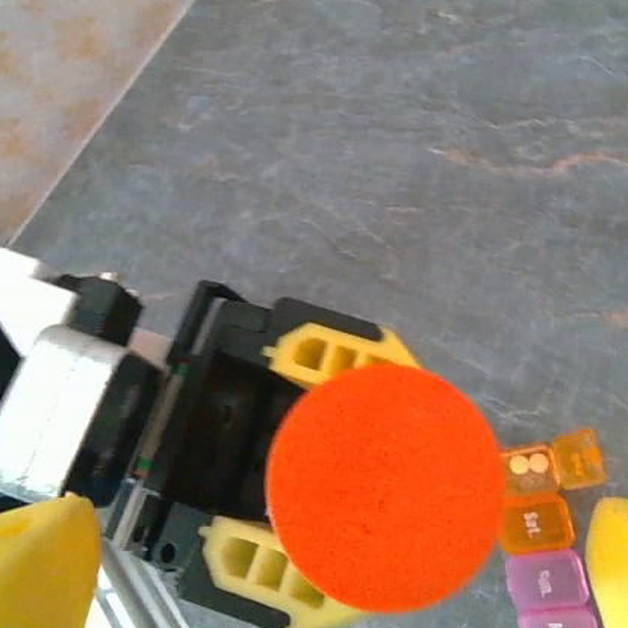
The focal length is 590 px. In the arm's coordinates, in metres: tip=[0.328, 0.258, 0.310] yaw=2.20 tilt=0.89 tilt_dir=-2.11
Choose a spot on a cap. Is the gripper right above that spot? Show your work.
Cap: pixel (385, 486)
Spot straight below the gripper: (403, 523)
Error right in the image ≈ -0.004 m
Error up in the image ≈ 0.007 m
Image right, in the arm's axes = (cos(yaw), sin(yaw)) = (cos(2.20), sin(2.20)) = (-0.589, 0.808)
Image up, in the arm's axes = (-sin(yaw), cos(yaw)) = (-0.808, -0.589)
Move = error right × image right + error up × image up = -0.004 × (-0.589, 0.808) + 0.007 × (-0.808, -0.589) = (-0.003, -0.007) m
Target = tip + move = (0.328, 0.258) + (-0.003, -0.007) = (0.325, 0.251) m
Length of the move = √((-0.003)² + (-0.007)²) = 0.008 m
Lined up (within 0.02 m)? 0.008 < 0.02, so yes
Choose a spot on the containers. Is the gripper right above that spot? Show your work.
Containers: pixel (545, 551)
Spot straight below the gripper: (403, 523)
Error right in the image ≈ -0.011 m (as if seen from straight overhead; perspective puts the point's pixel right of the landing spot)
Error up in the image ≈ -0.018 m
Image right, in the arm's axes = (cos(yaw), sin(yaw)) = (cos(2.20), sin(2.20)) = (-0.589, 0.808)
Image up, in the arm's axes = (-sin(yaw), cos(yaw)) = (-0.808, -0.589)
Move = error right × image right + error up × image up = -0.011 × (-0.589, 0.808) + (-0.018) × (-0.808, -0.589) = (0.021, 0.002) m
Target = tip + move = (0.328, 0.258) + (0.021, 0.002) = (0.349, 0.260) m
Length of the move = √(0.021² + 0.002²) = 0.021 m
Lined up (within 0.02 m)? 0.021 ≥ 0.02, so no
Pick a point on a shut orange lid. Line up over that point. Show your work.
Shut orange lid: pixel (536, 522)
Spot straight below the gripper: (403, 523)
Error right in the image ≈ -0.015 m (as if seen from straight overhead; perspective puts the point's pixel right of the landing spot)
Error up in the image ≈ -0.003 m
Image right, in the arm's axes = (cos(yaw), sin(yaw)) = (cos(2.20), sin(2.20)) = (-0.589, 0.808)
Image up, in the arm's axes = (-sin(yaw), cos(yaw)) = (-0.808, -0.589)
Move = error right × image right + error up × image up = -0.015 × (-0.589, 0.808) + (-0.003) × (-0.808, -0.589) = (0.011, -0.010) m
Target = tip + move = (0.328, 0.258) + (0.011, -0.010) = (0.339, 0.248) m
Length of the move = √(0.011² + (-0.010)²) = 0.015 m
Already lined up (within 0.02 m)? 0.015 < 0.02, so yes
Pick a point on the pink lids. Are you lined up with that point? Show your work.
Pink lids: pixel (551, 581)
Spot straight below the gripper: (403, 523)
Error right in the image ≈ -0.009 m (as if seen from straight overhead; perspective puts the point's pixel right of the landing spot)
Error up in the image ≈ -0.033 m
Image right, in the arm's axes = (cos(yaw), sin(yaw)) = (cos(2.20), sin(2.20)) = (-0.589, 0.808)
Image up, in the arm's axes = (-sin(yaw), cos(yaw)) = (-0.808, -0.589)
Move = error right × image right + error up × image up = -0.009 × (-0.589, 0.808) + (-0.033) × (-0.808, -0.589) = (0.032, 0.012) m
Target = tip + move = (0.328, 0.258) + (0.032, 0.012) = (0.360, 0.270) m
Length of the move = √(0.032² + 0.012²) = 0.034 m
Lined up (within 0.02 m)? 0.034 ≥ 0.02, so no
